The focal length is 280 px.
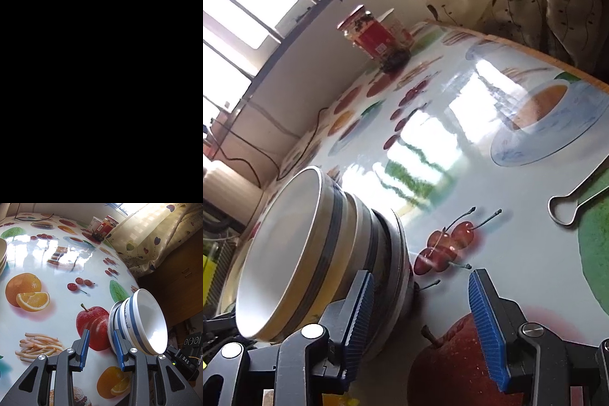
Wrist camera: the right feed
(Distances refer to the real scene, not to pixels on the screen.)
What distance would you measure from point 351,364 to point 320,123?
669 millimetres

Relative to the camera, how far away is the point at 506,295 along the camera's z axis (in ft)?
0.418

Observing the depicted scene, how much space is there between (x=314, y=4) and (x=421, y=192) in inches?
25.93

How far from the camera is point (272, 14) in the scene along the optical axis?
1.989ft

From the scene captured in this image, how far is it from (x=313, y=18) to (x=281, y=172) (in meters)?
0.415

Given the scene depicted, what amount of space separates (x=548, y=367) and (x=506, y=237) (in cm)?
9.5

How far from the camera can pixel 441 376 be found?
125 millimetres

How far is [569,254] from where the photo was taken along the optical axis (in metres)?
0.115

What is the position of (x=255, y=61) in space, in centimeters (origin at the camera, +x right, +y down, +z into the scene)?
(-45.5, -42.1, 67.2)

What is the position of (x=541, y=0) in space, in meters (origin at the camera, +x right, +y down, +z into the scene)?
(0.239, -0.368, 0.364)

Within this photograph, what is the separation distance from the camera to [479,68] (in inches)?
10.23

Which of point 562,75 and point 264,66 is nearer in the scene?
point 562,75

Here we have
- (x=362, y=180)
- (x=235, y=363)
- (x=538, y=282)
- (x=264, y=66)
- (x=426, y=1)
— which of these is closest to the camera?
(x=235, y=363)

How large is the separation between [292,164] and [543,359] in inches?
27.12

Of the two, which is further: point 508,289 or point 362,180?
point 362,180

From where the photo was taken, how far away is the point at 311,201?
168mm

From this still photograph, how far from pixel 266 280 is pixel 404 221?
0.372 feet

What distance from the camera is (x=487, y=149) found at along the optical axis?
0.638 ft

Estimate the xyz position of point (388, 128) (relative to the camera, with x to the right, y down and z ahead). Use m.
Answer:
(-0.022, -0.092, 0.337)

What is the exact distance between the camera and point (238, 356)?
2.44 inches

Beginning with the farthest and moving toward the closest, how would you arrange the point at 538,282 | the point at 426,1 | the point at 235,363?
the point at 426,1
the point at 538,282
the point at 235,363

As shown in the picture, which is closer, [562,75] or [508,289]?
[508,289]

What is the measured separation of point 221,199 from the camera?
0.574 metres
